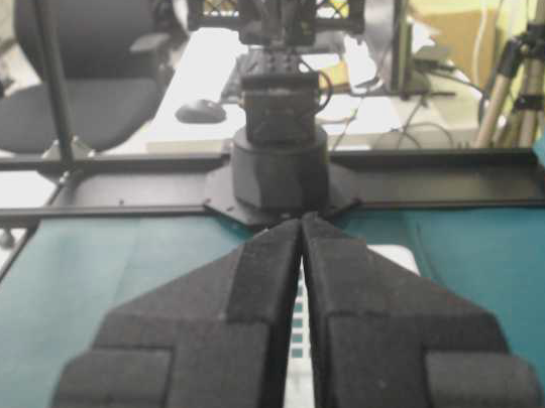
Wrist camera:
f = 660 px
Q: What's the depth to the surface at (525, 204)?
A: That's 81 cm.
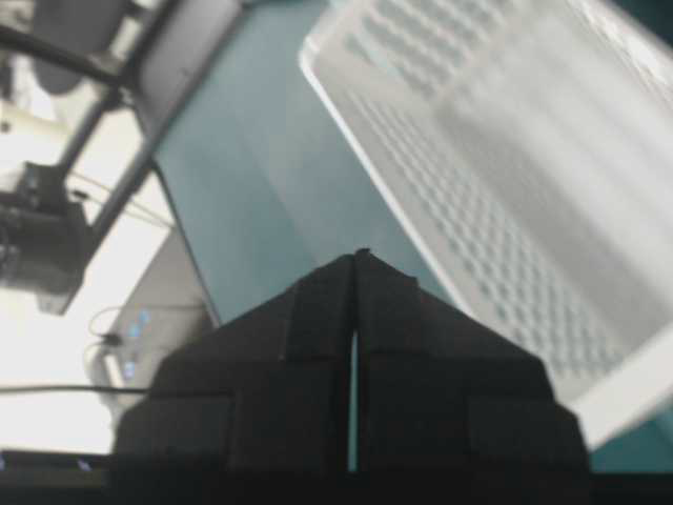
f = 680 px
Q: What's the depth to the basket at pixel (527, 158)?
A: That's 44 cm.
